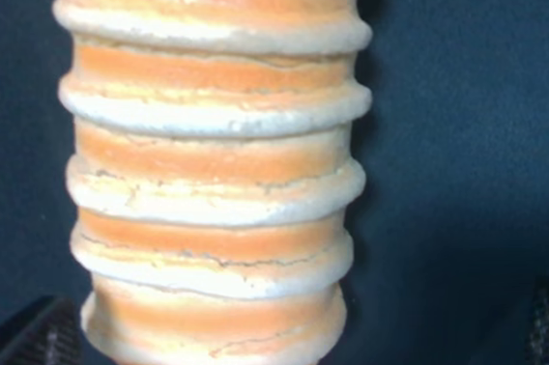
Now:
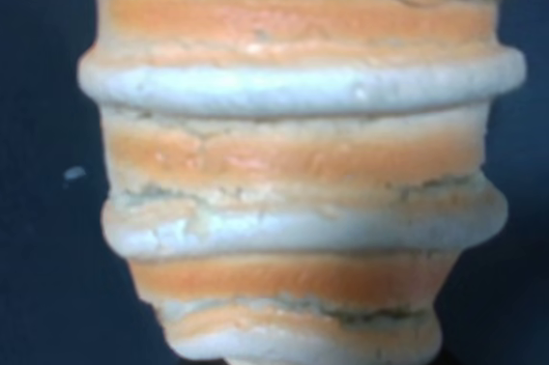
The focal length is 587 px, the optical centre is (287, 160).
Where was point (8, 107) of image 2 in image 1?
[22, 122]
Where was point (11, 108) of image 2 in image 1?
[24, 123]
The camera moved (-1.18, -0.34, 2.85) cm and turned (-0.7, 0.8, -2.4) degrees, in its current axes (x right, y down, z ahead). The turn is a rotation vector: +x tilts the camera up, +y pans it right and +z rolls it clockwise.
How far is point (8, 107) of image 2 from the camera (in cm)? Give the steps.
Same point in image 1: (22, 122)
Lens distortion: small
With the camera's turn undone = (22, 122) rotated by (0.7, -0.8, 2.4) degrees = (14, 103)
Disparity in x = 14 - 8 = 6 px, too small to triangulate
Depth ≈ 12.3 cm
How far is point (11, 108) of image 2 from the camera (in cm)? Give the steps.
Same point in image 1: (24, 123)
Lens distortion: small
With the camera's turn undone = (24, 123) rotated by (0.7, -0.8, 2.4) degrees = (16, 104)
Disparity in x = 16 - 11 = 5 px, too small to triangulate
Depth ≈ 12.3 cm
